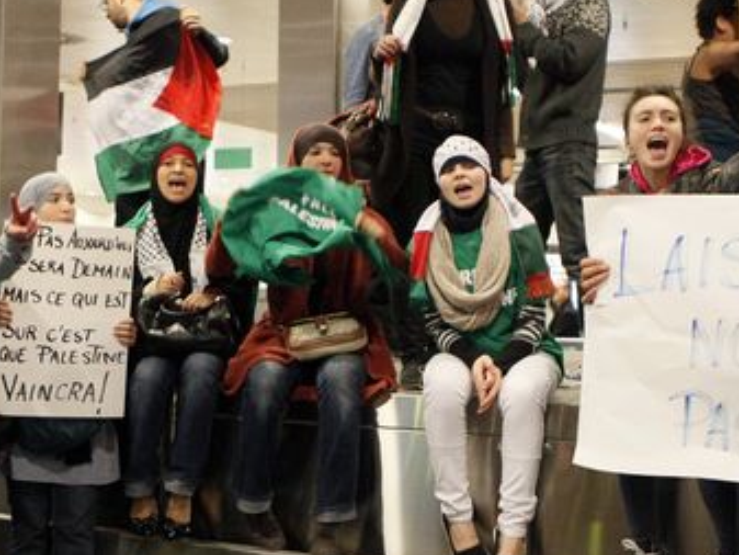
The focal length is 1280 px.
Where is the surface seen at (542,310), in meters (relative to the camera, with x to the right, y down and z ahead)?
(0.54, 0.10, 4.06)

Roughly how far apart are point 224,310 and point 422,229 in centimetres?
75

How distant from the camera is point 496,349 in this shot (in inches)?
158

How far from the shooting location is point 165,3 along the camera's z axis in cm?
555

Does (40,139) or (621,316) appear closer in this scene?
(621,316)

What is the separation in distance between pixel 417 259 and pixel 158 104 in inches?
69.8

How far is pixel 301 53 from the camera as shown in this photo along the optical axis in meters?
10.3

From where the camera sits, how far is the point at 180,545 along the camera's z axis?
4447 millimetres

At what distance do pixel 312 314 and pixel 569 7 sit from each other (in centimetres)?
190

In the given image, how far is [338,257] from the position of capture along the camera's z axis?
14.0 feet

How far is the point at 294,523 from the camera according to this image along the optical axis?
443 cm

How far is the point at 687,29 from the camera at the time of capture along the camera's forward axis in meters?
13.3

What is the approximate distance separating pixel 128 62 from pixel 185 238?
124 centimetres

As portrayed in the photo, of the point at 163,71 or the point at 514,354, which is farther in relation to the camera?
the point at 163,71

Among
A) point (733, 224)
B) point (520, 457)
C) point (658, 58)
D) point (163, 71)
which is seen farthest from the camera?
point (658, 58)

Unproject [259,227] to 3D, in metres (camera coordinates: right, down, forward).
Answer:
(-0.37, -0.17, 4.26)

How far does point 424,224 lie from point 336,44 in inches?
246

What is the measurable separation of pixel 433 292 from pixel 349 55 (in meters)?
1.92

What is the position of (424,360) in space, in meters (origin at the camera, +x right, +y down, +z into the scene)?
(0.21, 0.32, 5.02)

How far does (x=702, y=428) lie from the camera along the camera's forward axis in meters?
3.05

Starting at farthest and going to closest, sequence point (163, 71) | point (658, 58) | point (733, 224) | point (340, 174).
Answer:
point (658, 58), point (163, 71), point (340, 174), point (733, 224)

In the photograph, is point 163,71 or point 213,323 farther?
point 163,71

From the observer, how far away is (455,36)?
5.05 metres
